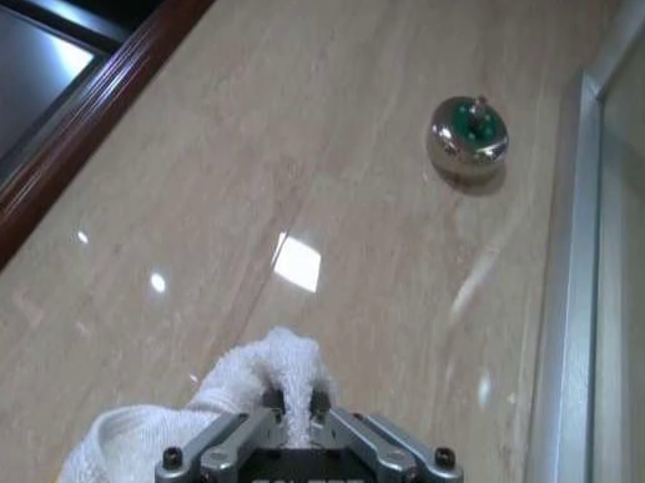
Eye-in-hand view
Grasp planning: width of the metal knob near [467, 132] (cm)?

9.1 cm

